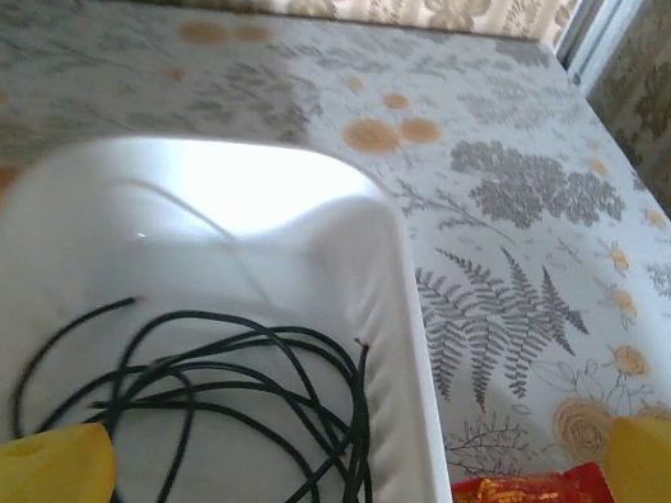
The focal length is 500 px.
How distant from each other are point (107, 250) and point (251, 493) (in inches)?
5.65

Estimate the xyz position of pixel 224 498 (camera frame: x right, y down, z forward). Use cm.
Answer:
(-4.4, 9.8, 19.5)

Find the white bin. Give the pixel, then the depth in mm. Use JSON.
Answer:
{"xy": [395, 373], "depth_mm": 192}

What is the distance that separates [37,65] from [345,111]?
0.736 ft

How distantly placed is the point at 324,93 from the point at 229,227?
0.542 ft

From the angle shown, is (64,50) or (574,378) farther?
(64,50)

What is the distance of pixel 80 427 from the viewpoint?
0.088 meters

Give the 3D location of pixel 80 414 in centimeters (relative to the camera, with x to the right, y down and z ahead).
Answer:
(-10.7, 6.8, 21.0)

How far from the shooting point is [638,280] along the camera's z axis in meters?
0.305

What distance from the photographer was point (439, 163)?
353mm

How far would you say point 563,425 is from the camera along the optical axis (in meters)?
0.236

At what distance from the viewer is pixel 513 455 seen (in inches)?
8.80

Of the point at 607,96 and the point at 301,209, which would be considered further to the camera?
the point at 607,96

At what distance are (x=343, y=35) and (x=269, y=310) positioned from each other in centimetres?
30.5

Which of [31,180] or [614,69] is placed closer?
[31,180]

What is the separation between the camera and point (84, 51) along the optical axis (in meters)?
0.382

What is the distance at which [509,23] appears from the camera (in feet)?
1.645

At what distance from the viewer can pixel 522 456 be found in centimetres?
22.4
